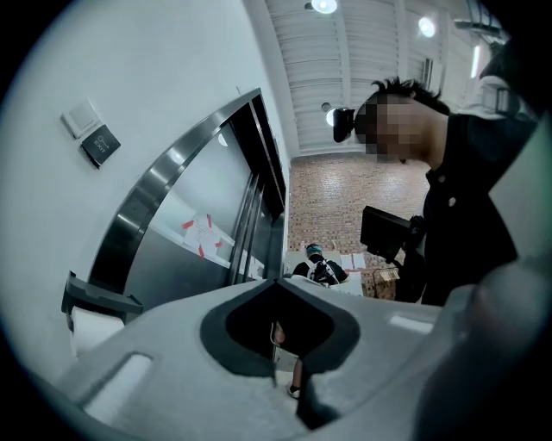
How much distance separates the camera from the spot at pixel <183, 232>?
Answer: 0.630 metres
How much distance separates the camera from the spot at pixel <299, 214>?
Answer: 3.221 metres
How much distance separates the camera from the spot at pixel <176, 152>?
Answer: 0.371 metres
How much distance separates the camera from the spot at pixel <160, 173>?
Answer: 0.320 metres
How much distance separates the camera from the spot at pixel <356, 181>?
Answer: 3.586 metres
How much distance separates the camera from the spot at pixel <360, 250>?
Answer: 2.351 metres
